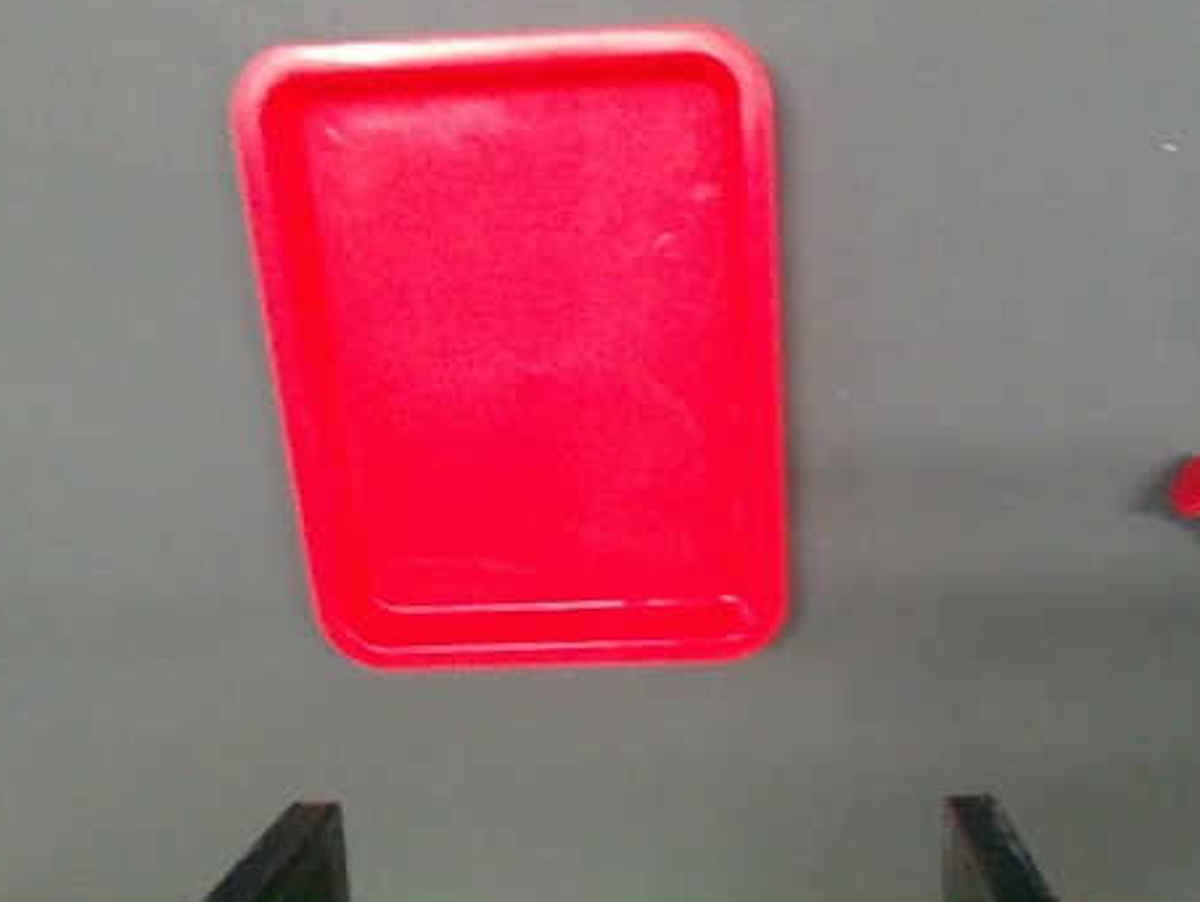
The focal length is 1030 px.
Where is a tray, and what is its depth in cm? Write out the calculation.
Position in the image: (519, 337)
Edges: (498, 38), (531, 664)
Size in the image = √((531 − 498)² + (664 − 38)²) = 627 px
Actual size ≈ 33.0 cm
Distance from the camera = focal length × actual size / size in the image = 1030 × 33.0 / 627 = 54.2 cm
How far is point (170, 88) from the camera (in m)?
0.52
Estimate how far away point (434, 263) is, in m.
0.54
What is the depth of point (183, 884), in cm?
65.5
